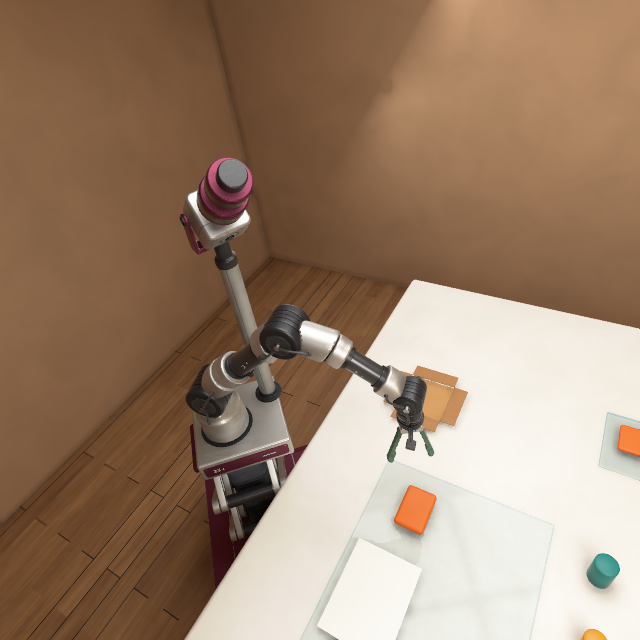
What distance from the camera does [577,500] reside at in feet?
4.496

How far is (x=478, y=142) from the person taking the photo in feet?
8.061

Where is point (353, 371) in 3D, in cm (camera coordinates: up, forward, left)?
(-12.2, 111.6, -7.9)

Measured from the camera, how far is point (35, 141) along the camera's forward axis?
208.3 cm

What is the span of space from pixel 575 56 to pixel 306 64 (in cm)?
136.2

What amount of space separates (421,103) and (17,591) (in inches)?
120.01

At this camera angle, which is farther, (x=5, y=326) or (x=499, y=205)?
(x=499, y=205)

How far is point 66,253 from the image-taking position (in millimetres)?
2338

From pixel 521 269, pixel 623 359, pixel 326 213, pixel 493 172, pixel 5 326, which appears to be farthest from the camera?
pixel 326 213

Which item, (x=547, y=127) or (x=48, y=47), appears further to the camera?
(x=547, y=127)

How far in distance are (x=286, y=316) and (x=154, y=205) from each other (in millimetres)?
1965

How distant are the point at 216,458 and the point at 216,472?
0.053 m

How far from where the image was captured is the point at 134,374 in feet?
9.580

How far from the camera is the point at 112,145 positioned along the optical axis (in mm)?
2409

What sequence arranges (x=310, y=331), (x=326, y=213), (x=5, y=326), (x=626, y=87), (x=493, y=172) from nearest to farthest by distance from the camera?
(x=310, y=331)
(x=626, y=87)
(x=5, y=326)
(x=493, y=172)
(x=326, y=213)

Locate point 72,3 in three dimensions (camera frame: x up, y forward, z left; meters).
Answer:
(1.390, 2.075, 1.087)

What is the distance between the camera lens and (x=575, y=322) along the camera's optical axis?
1.884 meters

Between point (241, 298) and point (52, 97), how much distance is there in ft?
5.156

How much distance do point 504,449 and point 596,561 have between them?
1.326 feet

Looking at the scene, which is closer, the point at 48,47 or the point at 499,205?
the point at 48,47

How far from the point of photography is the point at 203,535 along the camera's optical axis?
2.215 m

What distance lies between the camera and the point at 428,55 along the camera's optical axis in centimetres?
230.8

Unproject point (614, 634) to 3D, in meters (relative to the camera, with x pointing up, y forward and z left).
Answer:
(-0.751, 1.128, -0.703)
